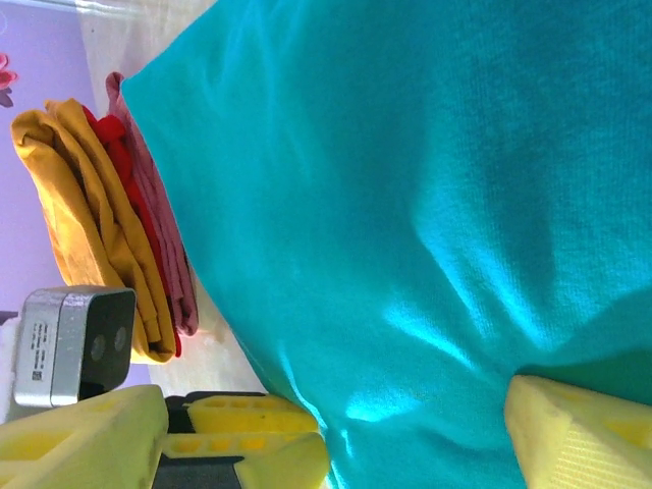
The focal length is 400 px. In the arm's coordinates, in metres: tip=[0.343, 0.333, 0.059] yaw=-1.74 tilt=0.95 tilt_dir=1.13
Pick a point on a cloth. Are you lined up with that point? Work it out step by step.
Cloth: pixel (409, 183)
Where the gripper would land if lowered vertically: (426, 358)
Offset right in the image ~ -0.004 m
Offset up in the image ~ 0.048 m
Image right, in the arm's axes = (cos(yaw), sin(yaw)) = (cos(-1.74), sin(-1.74)) = (-0.168, -0.986)
Image up, in the arm's axes = (-sin(yaw), cos(yaw)) = (0.986, -0.168)
Move = offset right * image right + offset up * image up = -0.004 * (-0.168, -0.986) + 0.048 * (0.986, -0.168) = (0.048, -0.004) m
New position = tip + move = (0.343, 0.333) + (0.048, -0.004) = (0.391, 0.329) m
Distance to move = sqrt(0.048**2 + (-0.004)**2) = 0.048 m
Lined up (within 0.02 m)? 0.048 >= 0.02, so no
